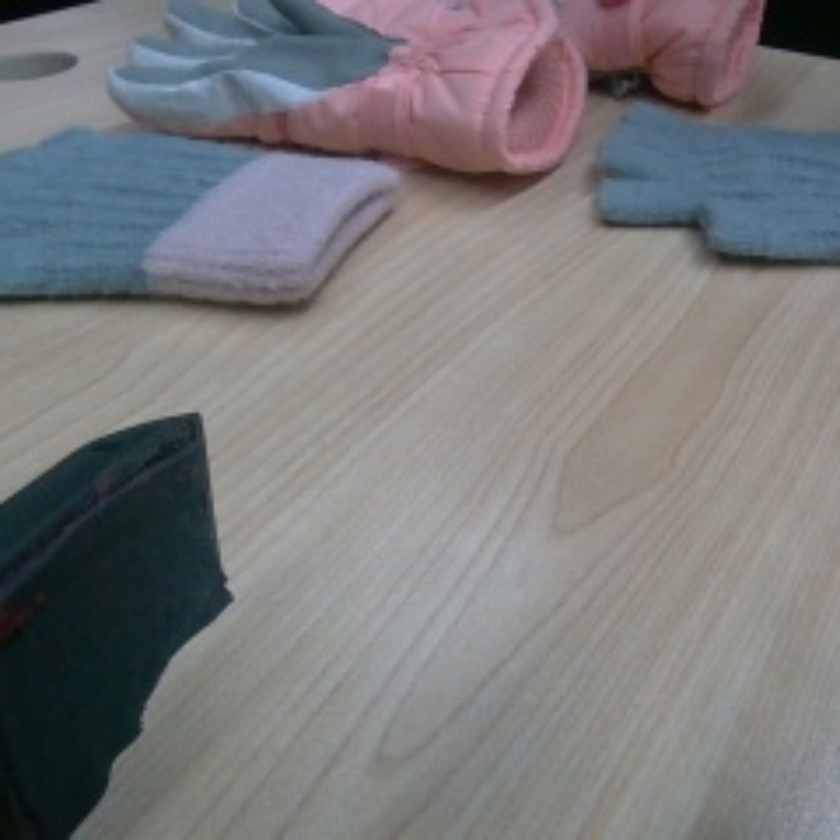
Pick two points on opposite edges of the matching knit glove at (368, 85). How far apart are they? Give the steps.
True size ≈ 18.6 cm
Endpoints: (110, 85), (582, 85)
Size in pixels = 582 - 110 = 472 px
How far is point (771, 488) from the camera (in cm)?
17.1
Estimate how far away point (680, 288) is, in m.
0.234
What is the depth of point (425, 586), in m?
0.150
